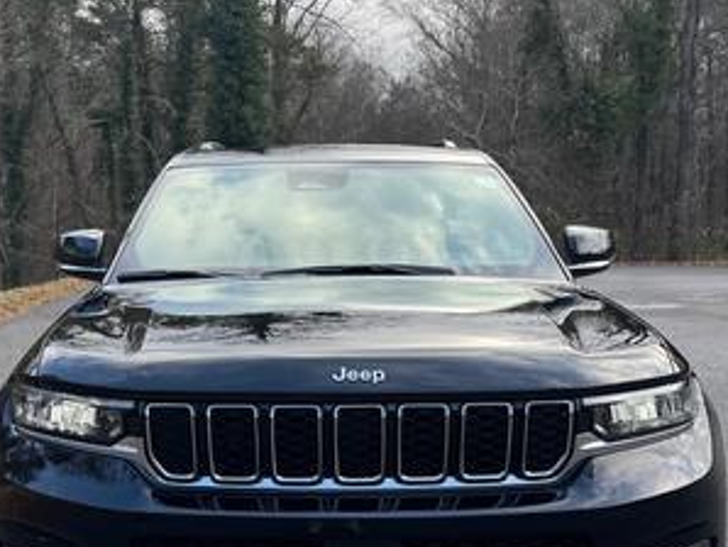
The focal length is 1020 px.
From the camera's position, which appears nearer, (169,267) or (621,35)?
(169,267)

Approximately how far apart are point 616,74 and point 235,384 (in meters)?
31.4

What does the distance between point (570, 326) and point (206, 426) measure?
1.08m

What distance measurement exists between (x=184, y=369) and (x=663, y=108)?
104 feet

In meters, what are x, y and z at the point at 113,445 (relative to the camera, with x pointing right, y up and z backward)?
(-0.59, -0.40, -2.36)

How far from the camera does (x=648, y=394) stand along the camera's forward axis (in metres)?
2.55

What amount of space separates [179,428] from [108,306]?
3.04ft

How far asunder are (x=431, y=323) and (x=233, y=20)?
26.2 metres

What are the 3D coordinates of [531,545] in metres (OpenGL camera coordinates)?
(0.38, -0.61, -2.32)

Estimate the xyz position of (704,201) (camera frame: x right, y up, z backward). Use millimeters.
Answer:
(11561, 2429, -35730)

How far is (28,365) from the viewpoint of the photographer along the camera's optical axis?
268cm

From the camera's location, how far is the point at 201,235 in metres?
3.78

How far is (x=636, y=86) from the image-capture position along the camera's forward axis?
3157 cm

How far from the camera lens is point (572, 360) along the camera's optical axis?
253 centimetres

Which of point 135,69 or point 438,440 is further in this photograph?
point 135,69

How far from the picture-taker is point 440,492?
2.32 meters

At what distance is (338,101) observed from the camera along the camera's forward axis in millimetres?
41876

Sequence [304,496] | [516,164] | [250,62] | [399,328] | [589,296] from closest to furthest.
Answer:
[304,496]
[399,328]
[589,296]
[250,62]
[516,164]

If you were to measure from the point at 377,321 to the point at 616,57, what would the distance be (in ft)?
103

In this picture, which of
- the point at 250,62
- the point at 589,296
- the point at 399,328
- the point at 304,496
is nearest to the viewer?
the point at 304,496

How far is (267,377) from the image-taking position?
2371 millimetres

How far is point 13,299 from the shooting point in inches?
640
